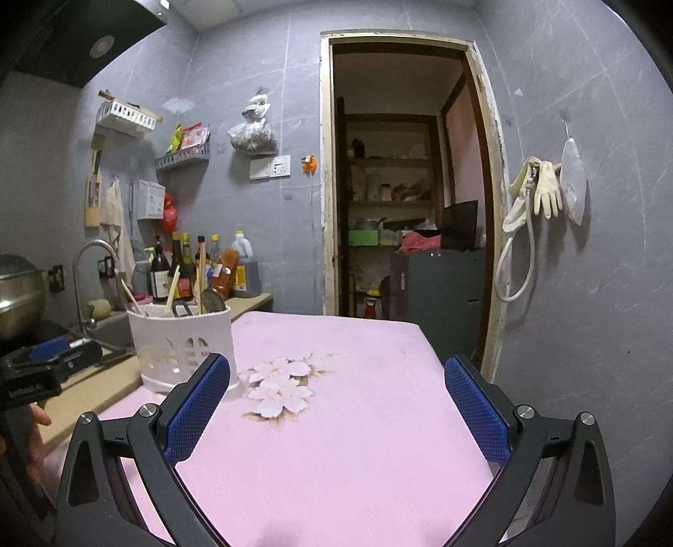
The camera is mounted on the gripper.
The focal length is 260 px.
Which is farther away in this picture, the cloth at <358, 421> or the spot at pixel <372, 167>? Return JSON.
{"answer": "spot at pixel <372, 167>"}
How much distance separates the camera from the holder at <183, 347>, in feet? Return JSON.
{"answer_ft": 1.0}
Tell me the distance between the cloth at <358, 421> and the spot at pixel <377, 197>. Answer in feet. Return JSON.
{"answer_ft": 6.8}
Do you think the spot at pixel <515, 113> or the spot at pixel <377, 197> is closer to the camera? Return JSON.
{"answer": "spot at pixel <515, 113>"}
